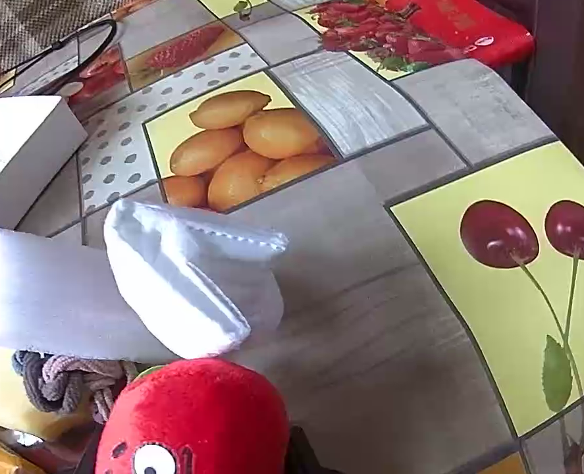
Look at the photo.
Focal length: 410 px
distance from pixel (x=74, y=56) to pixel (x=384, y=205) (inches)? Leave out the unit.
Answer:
17.3
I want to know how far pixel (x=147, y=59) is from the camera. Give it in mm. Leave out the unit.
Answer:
342
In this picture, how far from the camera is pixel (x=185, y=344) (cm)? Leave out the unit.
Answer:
9.2
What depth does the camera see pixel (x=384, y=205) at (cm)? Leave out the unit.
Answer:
19.3
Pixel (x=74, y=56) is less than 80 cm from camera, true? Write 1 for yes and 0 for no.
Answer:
1
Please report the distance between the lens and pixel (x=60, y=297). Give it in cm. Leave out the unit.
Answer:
11.1
